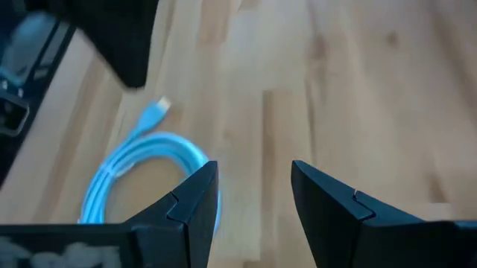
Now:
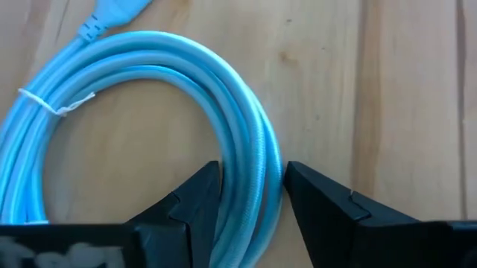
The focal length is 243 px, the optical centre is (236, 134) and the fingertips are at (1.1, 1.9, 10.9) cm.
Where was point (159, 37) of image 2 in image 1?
[166, 135]
